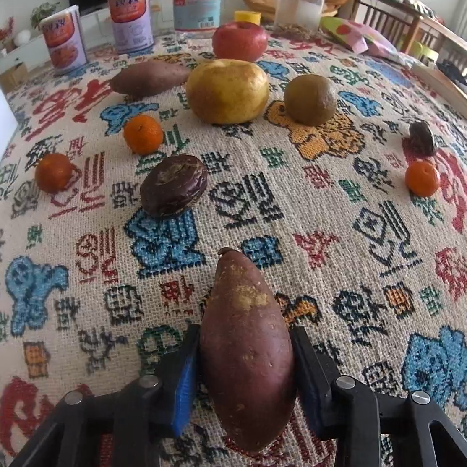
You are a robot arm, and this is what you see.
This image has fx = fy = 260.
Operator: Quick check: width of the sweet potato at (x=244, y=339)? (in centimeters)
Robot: About 3.6cm.
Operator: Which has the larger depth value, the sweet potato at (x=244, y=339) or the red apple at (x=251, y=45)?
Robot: It's the red apple.
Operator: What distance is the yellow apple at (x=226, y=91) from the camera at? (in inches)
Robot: Roughly 6.0in.
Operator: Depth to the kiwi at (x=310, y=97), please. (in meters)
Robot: That's 0.174m.
